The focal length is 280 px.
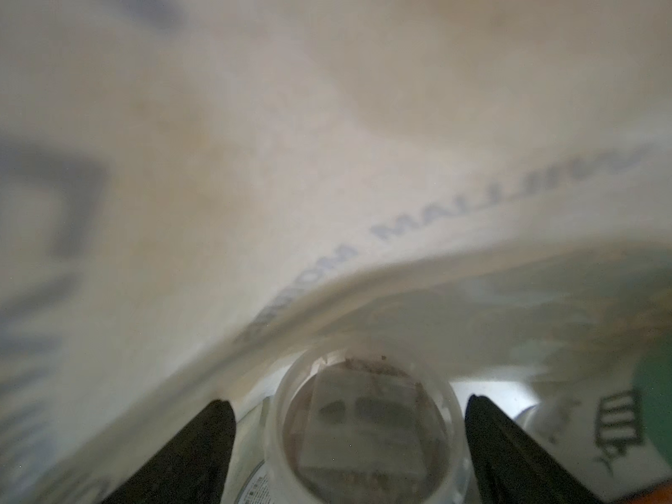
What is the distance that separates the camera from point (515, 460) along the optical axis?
6.6 cm

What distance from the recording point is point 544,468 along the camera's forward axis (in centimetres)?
6.1

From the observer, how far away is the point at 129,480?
6.4cm

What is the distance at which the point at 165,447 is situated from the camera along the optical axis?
0.07 metres

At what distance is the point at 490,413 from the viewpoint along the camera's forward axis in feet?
0.26

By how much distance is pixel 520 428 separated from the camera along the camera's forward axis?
7.4cm

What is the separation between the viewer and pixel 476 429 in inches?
3.39

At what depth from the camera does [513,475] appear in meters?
0.07

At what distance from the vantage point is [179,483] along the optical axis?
0.07 meters
